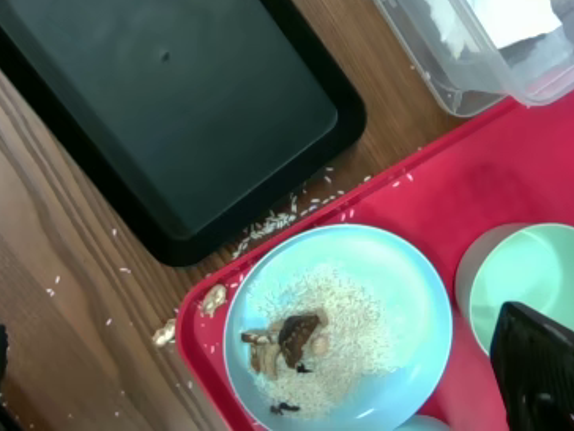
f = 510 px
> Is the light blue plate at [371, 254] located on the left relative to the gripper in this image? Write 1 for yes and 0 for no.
0
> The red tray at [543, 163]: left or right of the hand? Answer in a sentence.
The lateral correction needed for the red tray at [543, 163] is to the right.
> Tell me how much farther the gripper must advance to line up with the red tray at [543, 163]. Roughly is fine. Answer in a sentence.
Depth-wise, along the approach, the red tray at [543, 163] lies in front of the fingers by 0.31 meters.
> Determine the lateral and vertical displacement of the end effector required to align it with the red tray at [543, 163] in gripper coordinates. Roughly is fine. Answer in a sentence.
To center the red tray at [543, 163] on the tool axis, the gripper moves 0.25 meters to the right and 0.13 meters down.
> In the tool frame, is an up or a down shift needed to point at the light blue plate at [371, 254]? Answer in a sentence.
In the gripper frame, pointing straight at the light blue plate at [371, 254] requires the gripper to move down.
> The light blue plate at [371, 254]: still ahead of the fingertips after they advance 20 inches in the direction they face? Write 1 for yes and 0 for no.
0
